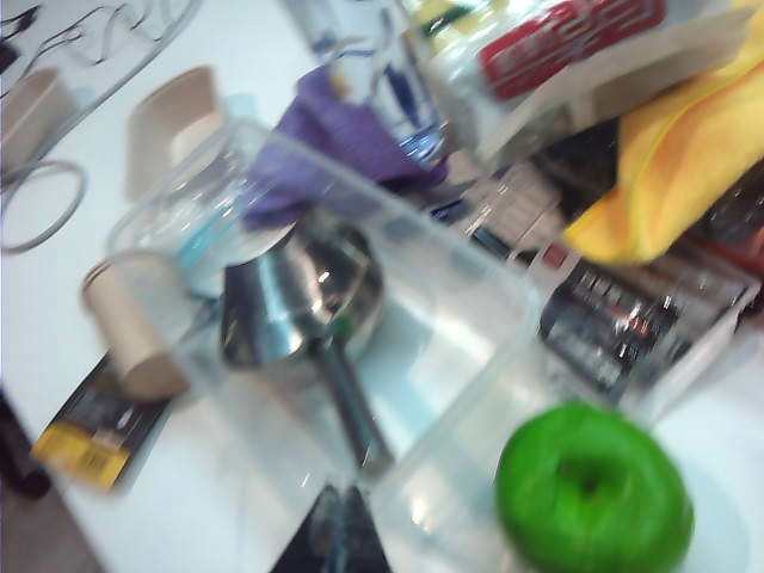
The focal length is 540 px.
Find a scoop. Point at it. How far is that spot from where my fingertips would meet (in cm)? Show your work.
Where the fingertips would meet: at (338, 496), depth: about 9.6 cm
Scoop: at (306, 299), depth: about 31.6 cm
Ahead = object depth - fingertip depth = 31.6 - 9.6 = 22.0 cm
Right of the fingertips: about -3.9 cm
Down from the fingertips: about -2.9 cm
Total distance = sqrt(ahead^2 + right^2 + down^2) = sqrt(22.0^2 + (-3.9)^2 + (-2.9)^2) = 22.5 cm
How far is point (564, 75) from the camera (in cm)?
20.6
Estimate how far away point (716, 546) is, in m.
0.236
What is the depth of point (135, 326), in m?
0.379
